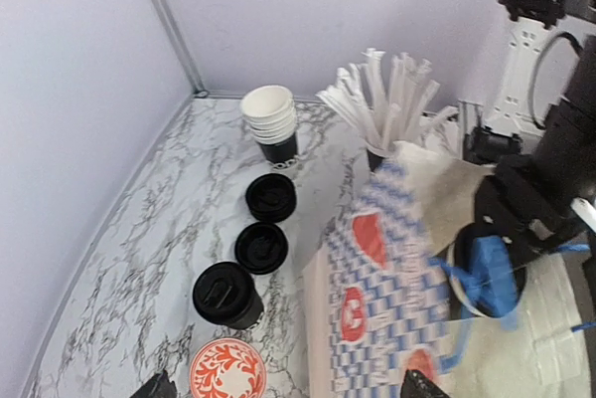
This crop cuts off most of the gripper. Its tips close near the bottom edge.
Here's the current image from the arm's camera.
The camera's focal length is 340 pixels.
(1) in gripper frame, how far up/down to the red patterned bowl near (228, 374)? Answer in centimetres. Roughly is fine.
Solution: The up/down offset of the red patterned bowl near (228, 374) from the tool axis, in the end effector's frame, is 32cm down.
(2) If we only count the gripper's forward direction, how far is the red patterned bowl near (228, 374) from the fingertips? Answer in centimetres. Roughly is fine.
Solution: The forward distance from the fingertips along the tool axis to the red patterned bowl near (228, 374) is 26cm.
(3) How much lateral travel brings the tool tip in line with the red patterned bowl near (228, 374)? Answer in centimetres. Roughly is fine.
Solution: For the fingers to line up with the red patterned bowl near (228, 374), the hand should shift 9cm left.
